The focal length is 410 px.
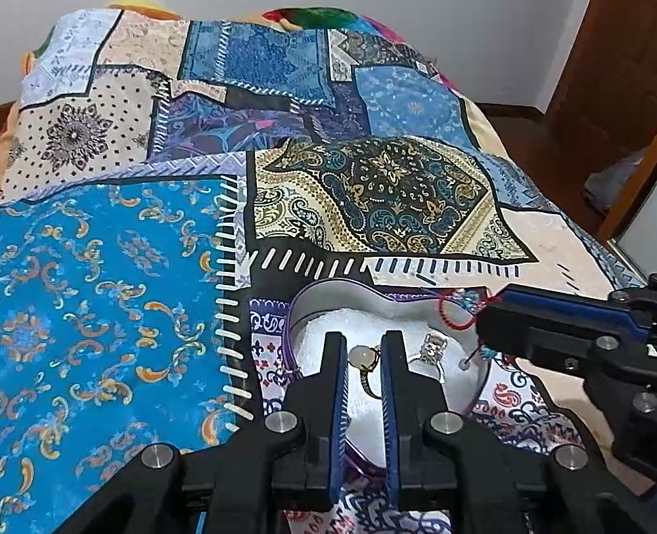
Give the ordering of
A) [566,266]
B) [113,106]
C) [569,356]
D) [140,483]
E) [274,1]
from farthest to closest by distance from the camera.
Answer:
1. [274,1]
2. [113,106]
3. [566,266]
4. [569,356]
5. [140,483]

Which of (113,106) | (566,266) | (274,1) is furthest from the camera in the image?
(274,1)

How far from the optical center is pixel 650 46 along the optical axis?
45.18 inches

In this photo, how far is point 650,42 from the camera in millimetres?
1137

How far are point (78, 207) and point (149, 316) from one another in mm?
106

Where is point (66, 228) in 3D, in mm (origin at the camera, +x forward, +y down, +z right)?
(225, -22, -174)

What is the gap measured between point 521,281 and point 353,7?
139.8cm

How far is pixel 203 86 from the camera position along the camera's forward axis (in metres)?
0.504

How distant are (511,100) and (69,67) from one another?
6.929 feet

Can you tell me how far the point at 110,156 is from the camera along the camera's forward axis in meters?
0.423

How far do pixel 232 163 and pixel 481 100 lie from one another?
1.935 m

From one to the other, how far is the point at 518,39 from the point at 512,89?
0.308 metres

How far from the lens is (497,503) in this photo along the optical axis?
0.182ft

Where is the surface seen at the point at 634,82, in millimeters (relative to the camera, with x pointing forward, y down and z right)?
(1284, -821, 1366)

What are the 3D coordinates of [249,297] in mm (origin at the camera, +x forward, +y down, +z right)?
(208, 16, -41)

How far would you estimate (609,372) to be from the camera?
8.8cm

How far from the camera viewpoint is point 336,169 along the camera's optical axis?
11.17 inches

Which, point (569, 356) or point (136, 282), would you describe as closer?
point (569, 356)

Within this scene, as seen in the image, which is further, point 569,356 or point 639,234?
point 639,234

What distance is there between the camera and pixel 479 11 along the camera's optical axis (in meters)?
1.426

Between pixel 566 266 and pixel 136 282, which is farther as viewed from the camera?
pixel 566 266

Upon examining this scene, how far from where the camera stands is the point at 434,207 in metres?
0.319

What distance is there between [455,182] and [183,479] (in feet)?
1.080
